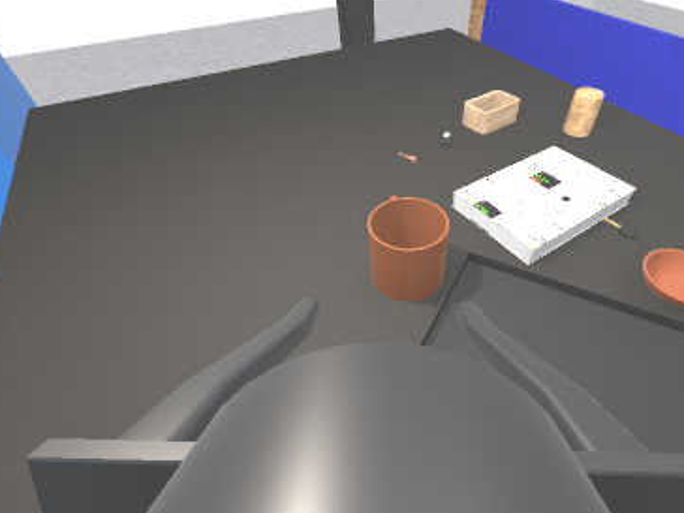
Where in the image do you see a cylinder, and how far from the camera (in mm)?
(583, 111), 641 mm

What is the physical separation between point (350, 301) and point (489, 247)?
20.5 cm

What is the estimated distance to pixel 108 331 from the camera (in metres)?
0.475

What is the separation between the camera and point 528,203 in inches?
20.13

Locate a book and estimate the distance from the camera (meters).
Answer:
(542, 202), 0.511 meters

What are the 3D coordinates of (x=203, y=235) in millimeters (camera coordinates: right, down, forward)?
(-192, -29, 579)

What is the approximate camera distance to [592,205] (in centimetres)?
49.4

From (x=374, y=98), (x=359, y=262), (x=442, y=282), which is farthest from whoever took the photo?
(x=374, y=98)

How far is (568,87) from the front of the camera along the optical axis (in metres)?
0.821

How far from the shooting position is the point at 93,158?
76.4 centimetres

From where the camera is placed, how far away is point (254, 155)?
72.6 cm

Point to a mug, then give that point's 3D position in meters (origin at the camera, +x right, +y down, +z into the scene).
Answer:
(408, 230), at (0.088, -0.034, 0.487)

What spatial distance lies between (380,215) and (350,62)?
718 mm

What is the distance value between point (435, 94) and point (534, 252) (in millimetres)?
525

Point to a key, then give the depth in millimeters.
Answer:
[626, 230], 489 millimeters

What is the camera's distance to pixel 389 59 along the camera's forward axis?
3.328 ft

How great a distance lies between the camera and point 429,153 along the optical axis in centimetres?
67.9

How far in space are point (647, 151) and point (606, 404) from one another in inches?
20.71

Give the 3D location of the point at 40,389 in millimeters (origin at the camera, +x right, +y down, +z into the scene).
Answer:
(-303, 137, 431)

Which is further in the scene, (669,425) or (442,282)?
(442,282)

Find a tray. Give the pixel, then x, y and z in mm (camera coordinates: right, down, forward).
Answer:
(619,367), at (286, 114, 355)
